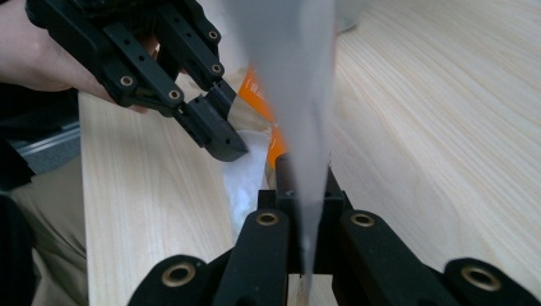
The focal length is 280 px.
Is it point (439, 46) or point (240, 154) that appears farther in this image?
point (439, 46)

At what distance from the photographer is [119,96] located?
13.8 cm

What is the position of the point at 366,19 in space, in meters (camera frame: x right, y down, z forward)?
(0.117, -0.162, 0.332)

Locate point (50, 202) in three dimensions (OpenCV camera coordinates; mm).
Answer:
(-271, 60, 340)

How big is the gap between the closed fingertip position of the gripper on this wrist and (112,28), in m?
0.115

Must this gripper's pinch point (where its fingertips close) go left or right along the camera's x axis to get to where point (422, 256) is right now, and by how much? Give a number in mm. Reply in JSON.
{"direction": "right", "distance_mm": 92}

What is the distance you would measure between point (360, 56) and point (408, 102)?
0.078 m

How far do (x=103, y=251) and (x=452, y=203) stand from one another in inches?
10.15

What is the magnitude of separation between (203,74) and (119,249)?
145mm

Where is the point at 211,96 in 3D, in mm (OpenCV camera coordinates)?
(-34, -34, 161)

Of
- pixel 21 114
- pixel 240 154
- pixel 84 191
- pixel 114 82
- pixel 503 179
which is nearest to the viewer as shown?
pixel 114 82

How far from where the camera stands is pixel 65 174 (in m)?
0.360

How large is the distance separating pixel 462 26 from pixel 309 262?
0.350m

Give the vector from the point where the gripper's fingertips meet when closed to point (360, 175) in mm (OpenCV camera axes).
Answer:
(63, 9, 106)

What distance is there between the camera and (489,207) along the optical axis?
0.632 feet

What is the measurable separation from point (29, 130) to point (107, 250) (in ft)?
4.092

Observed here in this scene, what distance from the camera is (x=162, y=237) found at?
207 millimetres

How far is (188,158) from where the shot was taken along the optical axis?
246mm

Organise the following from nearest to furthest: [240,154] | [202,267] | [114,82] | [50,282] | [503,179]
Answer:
[202,267]
[114,82]
[240,154]
[503,179]
[50,282]

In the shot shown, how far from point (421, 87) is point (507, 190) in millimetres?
114

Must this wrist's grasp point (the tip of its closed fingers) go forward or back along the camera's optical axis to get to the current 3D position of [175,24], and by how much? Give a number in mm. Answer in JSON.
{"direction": "forward", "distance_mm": 46}

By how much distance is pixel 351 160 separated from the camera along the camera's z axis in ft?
0.745

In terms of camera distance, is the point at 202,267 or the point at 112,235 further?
the point at 112,235

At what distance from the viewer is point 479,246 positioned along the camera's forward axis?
180mm

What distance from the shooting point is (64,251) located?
0.316m

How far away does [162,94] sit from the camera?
0.139 m

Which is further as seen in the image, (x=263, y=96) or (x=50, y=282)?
(x=50, y=282)
